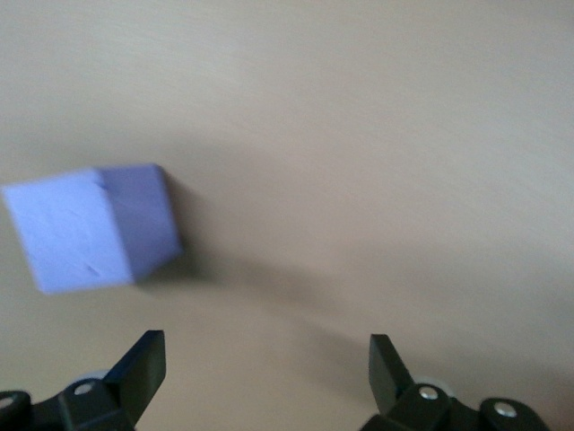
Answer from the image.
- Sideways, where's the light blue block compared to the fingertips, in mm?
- Measured left/right from the fingertips, the light blue block sits 88 millimetres to the left.
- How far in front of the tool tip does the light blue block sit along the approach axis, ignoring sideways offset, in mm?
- Looking down the gripper's axis, the fingertips are behind the light blue block by 16 millimetres.
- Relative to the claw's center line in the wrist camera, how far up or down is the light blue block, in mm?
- The gripper's vertical error to the light blue block, expressed in its own frame, is 56 millimetres up.
